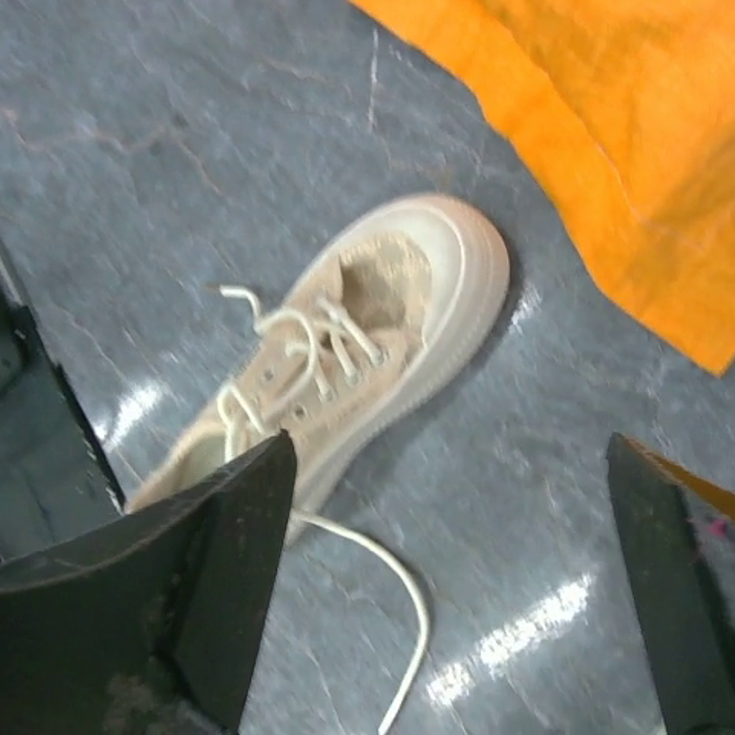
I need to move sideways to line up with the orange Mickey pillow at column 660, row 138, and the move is 93 millimetres right.
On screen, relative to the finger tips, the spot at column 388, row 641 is lower.
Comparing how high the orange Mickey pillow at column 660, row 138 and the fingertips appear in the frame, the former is higher.
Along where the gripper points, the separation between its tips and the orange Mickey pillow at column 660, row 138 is 167 millimetres.
